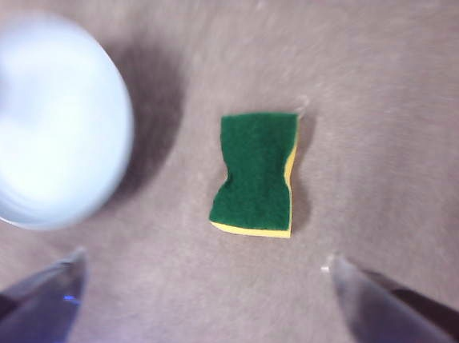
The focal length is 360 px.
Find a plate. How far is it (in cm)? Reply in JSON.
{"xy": [36, 120], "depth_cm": 42.6}
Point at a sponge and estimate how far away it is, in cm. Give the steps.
Pixel: (256, 173)
Opposite edges: (249, 234), (258, 112)
Span in the image = √((258 − 249)² + (234 − 112)²) = 122 px
Actual span ≈ 10.4 cm
Distance = focal length × actual span ÷ span in the image = 360 × 10.4 ÷ 122 = 30.7 cm
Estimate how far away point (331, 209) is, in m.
0.300
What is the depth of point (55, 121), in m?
0.419
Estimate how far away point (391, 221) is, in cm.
28.2
